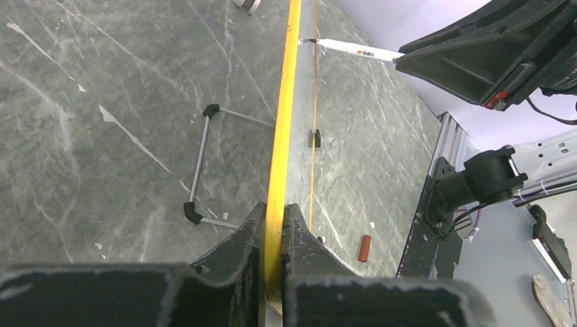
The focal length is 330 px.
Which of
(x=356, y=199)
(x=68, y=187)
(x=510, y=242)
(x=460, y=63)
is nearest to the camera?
(x=460, y=63)

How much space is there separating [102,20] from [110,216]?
23.7cm

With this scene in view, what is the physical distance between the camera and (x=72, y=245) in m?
0.277

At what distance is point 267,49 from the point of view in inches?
21.03

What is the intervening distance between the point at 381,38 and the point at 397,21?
0.054 metres

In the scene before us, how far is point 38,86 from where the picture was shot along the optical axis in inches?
12.38

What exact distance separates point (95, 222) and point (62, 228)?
25 millimetres

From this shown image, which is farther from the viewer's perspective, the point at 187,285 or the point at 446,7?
the point at 446,7

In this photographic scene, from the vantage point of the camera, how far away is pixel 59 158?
0.299 metres

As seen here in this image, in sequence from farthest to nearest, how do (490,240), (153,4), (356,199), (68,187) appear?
1. (490,240)
2. (356,199)
3. (153,4)
4. (68,187)

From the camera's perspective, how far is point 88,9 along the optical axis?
380 millimetres

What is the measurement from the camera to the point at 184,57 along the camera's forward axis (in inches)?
16.94

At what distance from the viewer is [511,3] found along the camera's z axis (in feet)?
0.824

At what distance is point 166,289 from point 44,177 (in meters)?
0.326

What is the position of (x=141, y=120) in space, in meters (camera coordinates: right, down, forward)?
(-0.161, -0.047, 0.360)

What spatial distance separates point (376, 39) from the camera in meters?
0.821

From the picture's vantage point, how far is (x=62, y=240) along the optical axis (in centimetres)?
27.5

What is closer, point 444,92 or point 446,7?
point 446,7

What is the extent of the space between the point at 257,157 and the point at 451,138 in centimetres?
57.4

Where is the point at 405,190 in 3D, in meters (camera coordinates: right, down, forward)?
(0.215, 0.050, 0.595)

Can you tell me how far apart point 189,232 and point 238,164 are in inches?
4.19

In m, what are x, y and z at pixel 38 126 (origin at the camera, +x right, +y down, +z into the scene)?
(-0.231, -0.035, 0.301)

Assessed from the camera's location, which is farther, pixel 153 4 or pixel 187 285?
pixel 153 4
